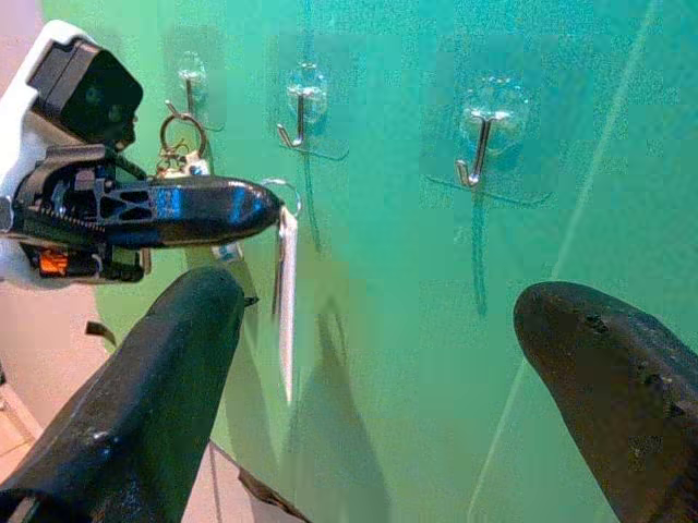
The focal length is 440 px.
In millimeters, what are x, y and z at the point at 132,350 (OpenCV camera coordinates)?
(-33, 14, 68)

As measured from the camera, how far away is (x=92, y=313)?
486 millimetres

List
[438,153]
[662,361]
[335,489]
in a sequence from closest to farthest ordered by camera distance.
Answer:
1. [662,361]
2. [438,153]
3. [335,489]

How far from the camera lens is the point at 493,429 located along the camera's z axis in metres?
0.200

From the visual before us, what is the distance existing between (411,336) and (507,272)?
0.060 metres

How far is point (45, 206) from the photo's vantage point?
17.9 centimetres

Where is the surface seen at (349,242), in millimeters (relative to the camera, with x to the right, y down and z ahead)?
(1, -7, 219)

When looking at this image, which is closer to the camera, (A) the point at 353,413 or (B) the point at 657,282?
(B) the point at 657,282

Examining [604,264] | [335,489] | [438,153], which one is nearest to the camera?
[604,264]

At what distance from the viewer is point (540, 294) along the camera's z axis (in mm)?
91

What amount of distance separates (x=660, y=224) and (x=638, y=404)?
0.313ft

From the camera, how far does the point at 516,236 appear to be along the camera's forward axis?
0.166 m

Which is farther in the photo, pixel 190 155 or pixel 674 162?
pixel 190 155

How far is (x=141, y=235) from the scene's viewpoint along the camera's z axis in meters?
0.193

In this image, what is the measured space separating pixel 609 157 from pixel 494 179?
3.8cm

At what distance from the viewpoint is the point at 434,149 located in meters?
0.176

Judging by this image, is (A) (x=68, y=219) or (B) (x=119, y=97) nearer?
(A) (x=68, y=219)

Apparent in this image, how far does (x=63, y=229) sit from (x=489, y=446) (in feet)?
0.678

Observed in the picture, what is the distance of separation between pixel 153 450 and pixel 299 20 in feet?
0.619

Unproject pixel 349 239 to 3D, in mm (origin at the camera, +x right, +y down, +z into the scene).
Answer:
(1, -9, 218)

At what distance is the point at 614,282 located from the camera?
5.92 inches

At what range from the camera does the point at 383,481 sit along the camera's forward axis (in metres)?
0.260
